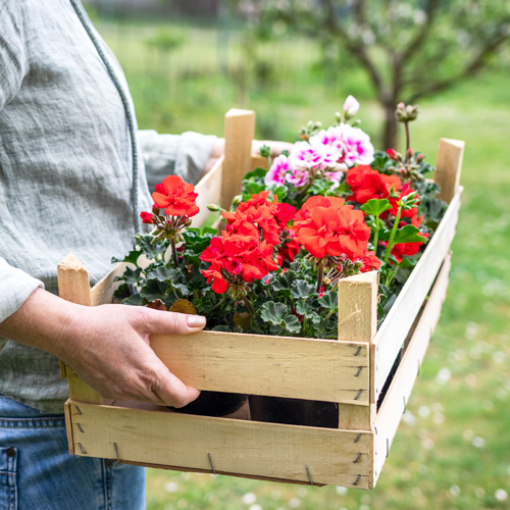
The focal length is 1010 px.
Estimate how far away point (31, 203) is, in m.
1.10
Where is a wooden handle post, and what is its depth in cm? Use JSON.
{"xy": [357, 330], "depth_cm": 97.4}
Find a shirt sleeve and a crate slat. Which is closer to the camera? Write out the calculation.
Shirt sleeve: pixel (174, 155), depth ≈ 143.2 cm
Crate slat: pixel (222, 445), depth ≈ 104.8 cm
Compare the depths: 104.8 < 143.2
Closer: crate slat
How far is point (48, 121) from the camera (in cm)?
109.4
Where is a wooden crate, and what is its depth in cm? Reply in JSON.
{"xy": [276, 364], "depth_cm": 99.7}
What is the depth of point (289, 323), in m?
1.04
